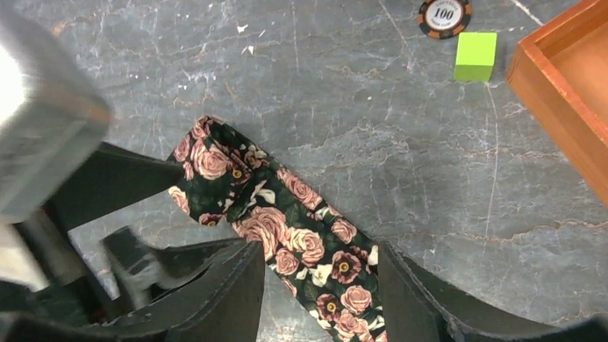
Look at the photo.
Which side should I shove the poker chip seen at (443, 17) from, left or right, so it slides out of the frame across the closer side edge? Left.
Which sideways direction, left or right, would not bring the gripper nearer to the poker chip seen at (443, 17) as the camera sees it? Left.
